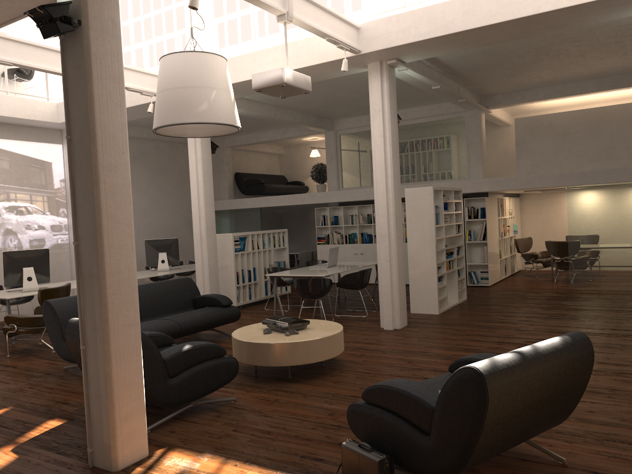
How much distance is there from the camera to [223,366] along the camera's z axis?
21.0 feet

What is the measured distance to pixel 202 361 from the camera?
623 centimetres

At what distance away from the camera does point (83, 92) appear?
4.79 metres

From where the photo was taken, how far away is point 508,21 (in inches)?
327

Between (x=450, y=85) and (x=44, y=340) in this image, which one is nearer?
(x=44, y=340)

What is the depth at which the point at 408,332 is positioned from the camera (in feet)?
32.6

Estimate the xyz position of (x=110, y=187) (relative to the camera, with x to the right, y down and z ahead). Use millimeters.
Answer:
(-1839, -440, 4906)

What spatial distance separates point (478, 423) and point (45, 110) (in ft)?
45.0

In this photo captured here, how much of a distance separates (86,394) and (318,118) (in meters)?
13.3

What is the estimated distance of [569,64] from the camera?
12.4 meters

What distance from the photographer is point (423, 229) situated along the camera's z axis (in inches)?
458

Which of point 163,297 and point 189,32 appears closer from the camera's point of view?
point 163,297

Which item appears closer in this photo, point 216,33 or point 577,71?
point 216,33

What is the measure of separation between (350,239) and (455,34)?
30.7 ft

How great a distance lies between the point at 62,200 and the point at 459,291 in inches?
431

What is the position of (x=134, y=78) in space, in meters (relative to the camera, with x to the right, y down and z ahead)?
(-3.76, -3.29, 11.32)

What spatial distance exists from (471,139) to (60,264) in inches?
475

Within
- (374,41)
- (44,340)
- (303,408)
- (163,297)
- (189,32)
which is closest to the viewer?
(303,408)

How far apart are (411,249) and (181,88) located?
6035 mm

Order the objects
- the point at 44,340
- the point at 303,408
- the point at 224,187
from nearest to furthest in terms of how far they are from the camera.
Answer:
the point at 303,408
the point at 44,340
the point at 224,187

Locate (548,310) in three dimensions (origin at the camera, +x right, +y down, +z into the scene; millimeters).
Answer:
(4850, 1523, 11394)

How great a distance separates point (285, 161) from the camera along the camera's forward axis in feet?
78.3

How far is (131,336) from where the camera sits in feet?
16.6
